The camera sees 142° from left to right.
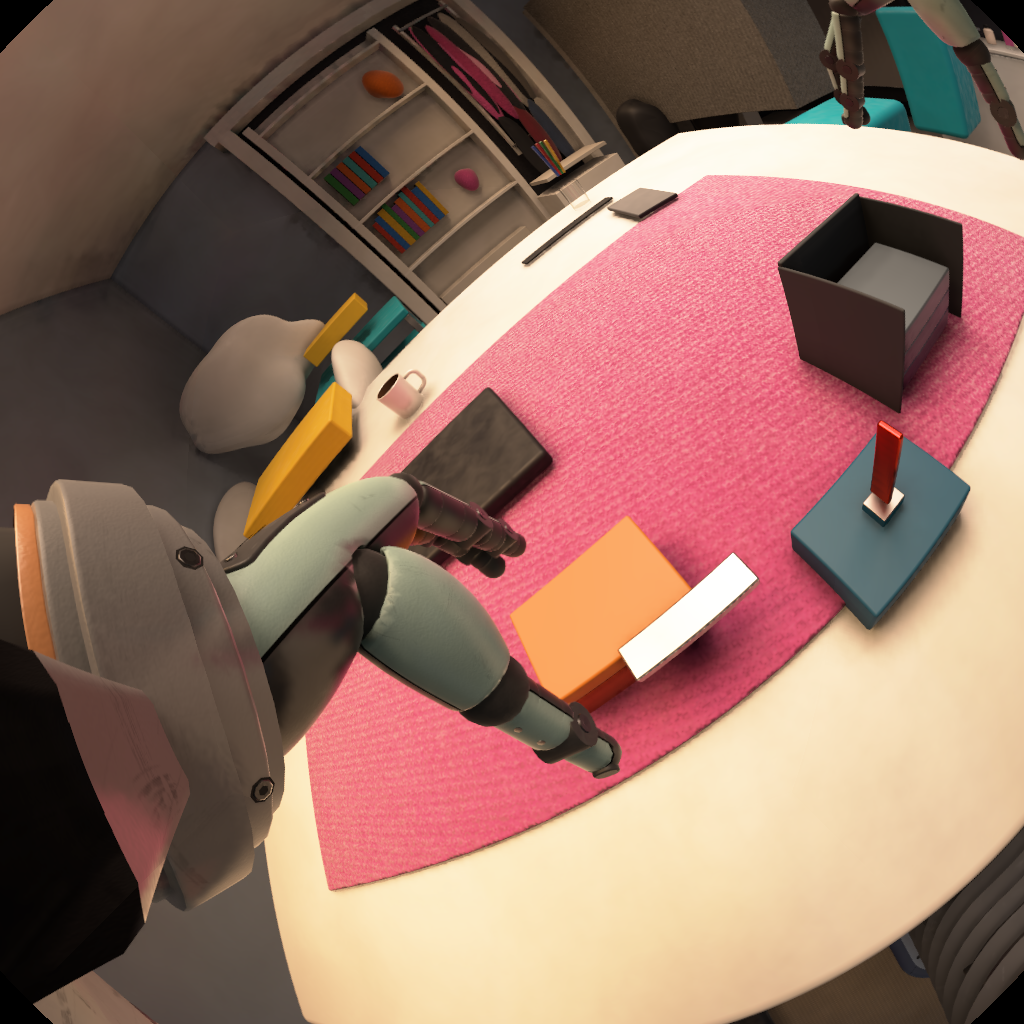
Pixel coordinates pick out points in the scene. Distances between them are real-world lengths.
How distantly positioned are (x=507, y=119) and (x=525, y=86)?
0.33m

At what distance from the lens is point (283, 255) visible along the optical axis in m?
2.24

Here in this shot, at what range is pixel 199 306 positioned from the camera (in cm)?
217.9

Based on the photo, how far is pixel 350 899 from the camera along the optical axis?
14.13 inches

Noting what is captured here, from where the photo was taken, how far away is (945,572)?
195 millimetres

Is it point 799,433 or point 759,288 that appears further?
point 759,288

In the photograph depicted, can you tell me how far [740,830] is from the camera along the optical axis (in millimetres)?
212

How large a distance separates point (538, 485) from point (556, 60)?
12.230 ft

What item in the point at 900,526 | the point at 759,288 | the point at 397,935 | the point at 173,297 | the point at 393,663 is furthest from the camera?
the point at 173,297

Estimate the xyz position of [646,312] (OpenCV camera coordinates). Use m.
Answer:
(0.210, -0.311, 0.572)

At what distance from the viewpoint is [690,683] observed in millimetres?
296

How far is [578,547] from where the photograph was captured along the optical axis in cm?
44.1

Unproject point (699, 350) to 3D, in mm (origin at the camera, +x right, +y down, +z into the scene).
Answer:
(240, -207, 466)

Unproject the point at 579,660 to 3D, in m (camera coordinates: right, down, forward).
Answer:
(0.052, 0.114, 0.303)

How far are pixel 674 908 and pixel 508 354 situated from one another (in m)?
0.85

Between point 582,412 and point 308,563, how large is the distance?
520 mm

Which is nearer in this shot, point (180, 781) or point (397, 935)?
point (180, 781)

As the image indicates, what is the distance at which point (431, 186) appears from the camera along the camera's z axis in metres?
2.21

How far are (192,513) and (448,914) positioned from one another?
1891 mm

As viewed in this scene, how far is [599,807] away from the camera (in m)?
0.29

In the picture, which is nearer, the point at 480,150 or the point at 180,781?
the point at 180,781

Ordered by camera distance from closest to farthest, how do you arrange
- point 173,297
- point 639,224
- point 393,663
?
point 393,663 < point 639,224 < point 173,297

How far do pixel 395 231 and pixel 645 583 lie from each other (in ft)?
9.53
